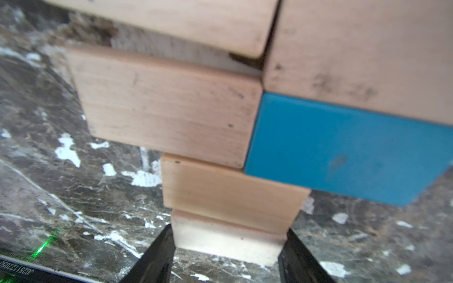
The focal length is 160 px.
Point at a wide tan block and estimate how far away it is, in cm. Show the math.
Pixel: (165, 105)
Opposite edges: (76, 85), (253, 124)
Apparent size = √((253 − 76)² + (124 − 85)²) = 181 px
True size ≈ 5.9 cm
Depth = focal length × true size ÷ apparent size = 160 × 5.9 ÷ 181 = 5.2 cm
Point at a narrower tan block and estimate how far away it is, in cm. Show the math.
Pixel: (202, 234)
Opposite edges: (172, 227), (280, 251)
Apparent size = √((280 − 172)² + (251 − 227)²) = 111 px
True size ≈ 5.8 cm
Depth = focal length × true size ÷ apparent size = 160 × 5.8 ÷ 111 = 8.4 cm
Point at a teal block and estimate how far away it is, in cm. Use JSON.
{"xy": [354, 152], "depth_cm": 4.9}
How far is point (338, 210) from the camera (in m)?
0.084
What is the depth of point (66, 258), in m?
0.177
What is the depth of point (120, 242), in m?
0.138
